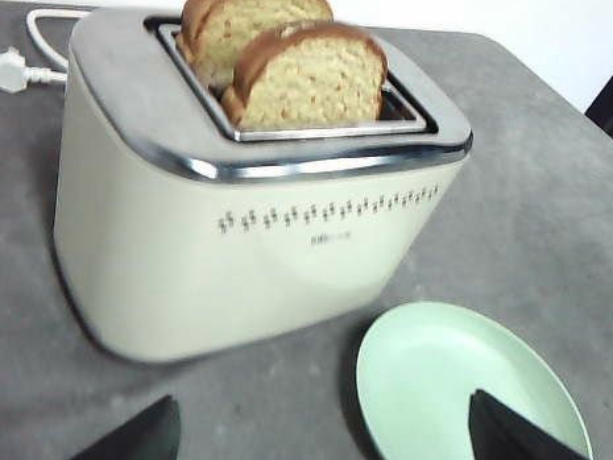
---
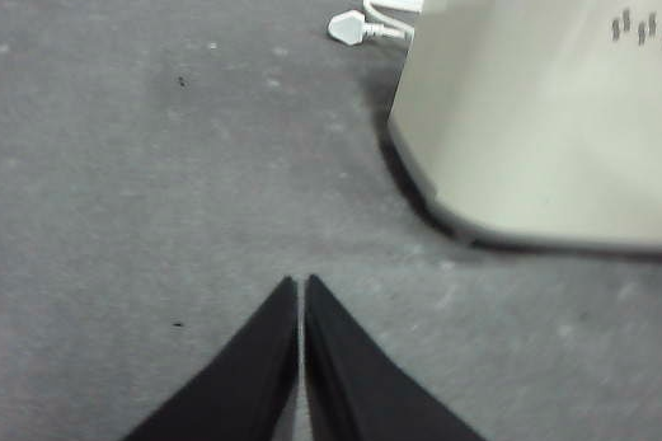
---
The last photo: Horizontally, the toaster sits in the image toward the right.
